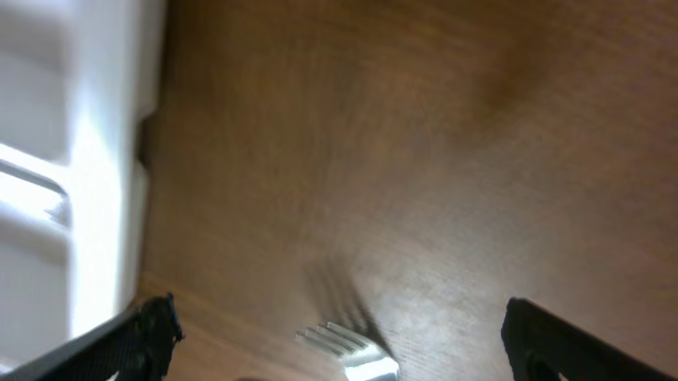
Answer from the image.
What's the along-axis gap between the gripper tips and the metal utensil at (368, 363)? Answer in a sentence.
The axial distance from the jaws to the metal utensil at (368, 363) is 2.0 inches.
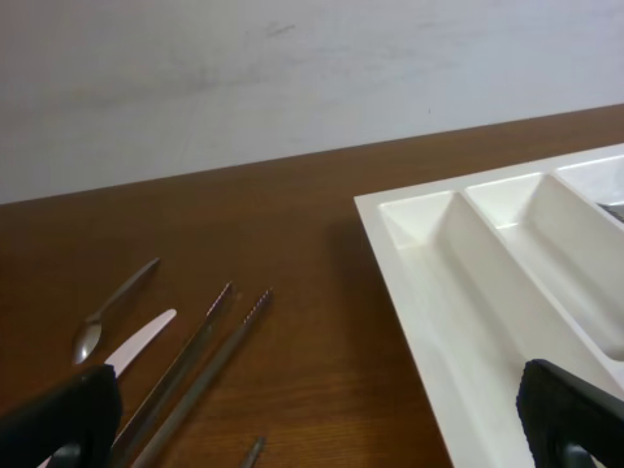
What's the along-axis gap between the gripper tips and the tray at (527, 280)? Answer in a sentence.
The axial distance from the jaws to the tray at (527, 280) is 6.7 inches.
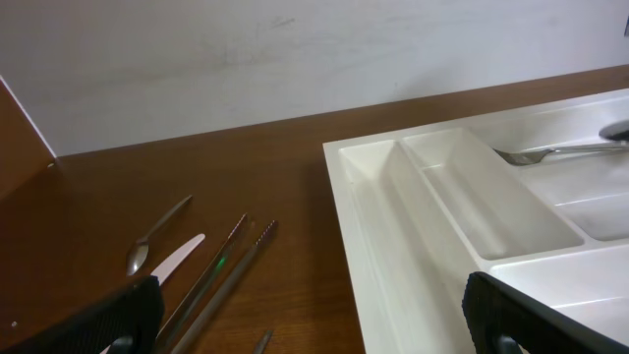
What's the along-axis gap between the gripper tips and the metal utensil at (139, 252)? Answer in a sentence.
The axial distance from the jaws to the metal utensil at (139, 252) is 8.4 inches.
